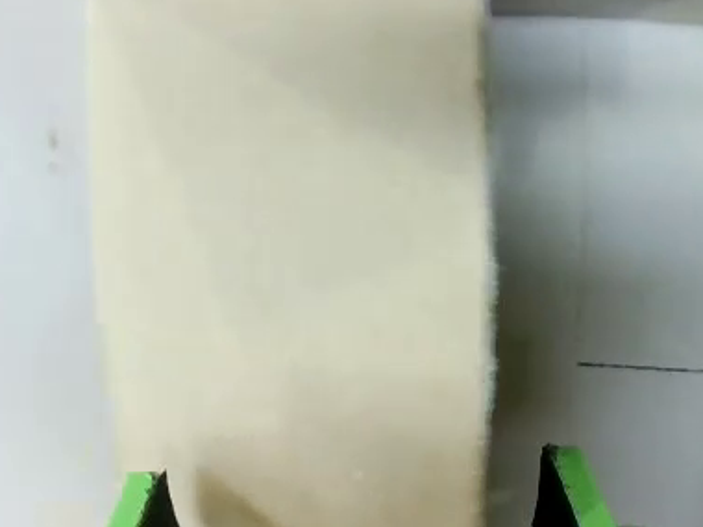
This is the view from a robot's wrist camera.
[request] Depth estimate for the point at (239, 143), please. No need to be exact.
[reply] 12 centimetres
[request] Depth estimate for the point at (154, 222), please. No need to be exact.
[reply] 15 centimetres
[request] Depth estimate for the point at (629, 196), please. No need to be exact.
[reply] 22 centimetres
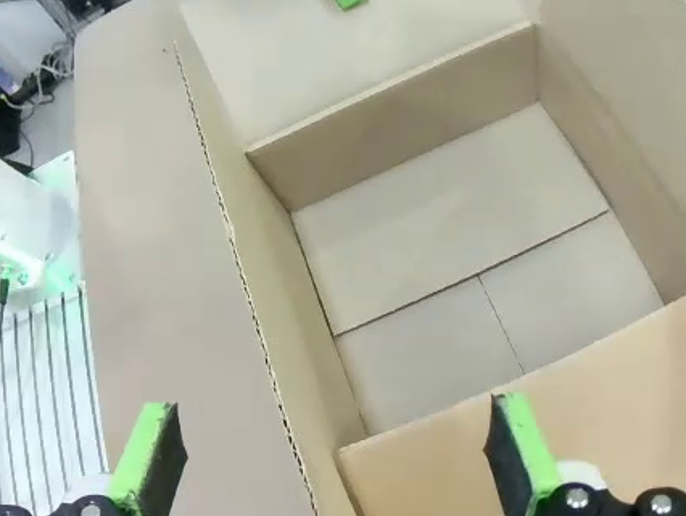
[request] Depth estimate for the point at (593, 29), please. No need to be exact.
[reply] 35 centimetres
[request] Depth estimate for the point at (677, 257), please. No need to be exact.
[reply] 36 centimetres
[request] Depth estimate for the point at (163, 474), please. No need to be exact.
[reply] 12 centimetres
